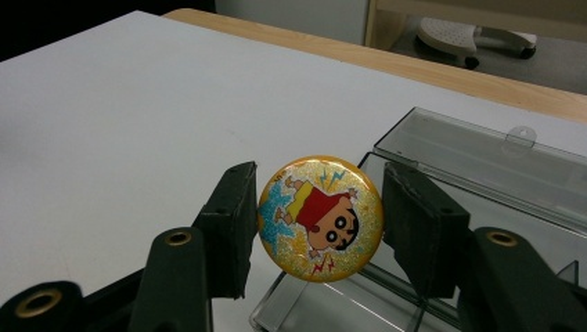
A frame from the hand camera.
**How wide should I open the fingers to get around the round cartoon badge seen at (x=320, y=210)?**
approx. 3.6 centimetres

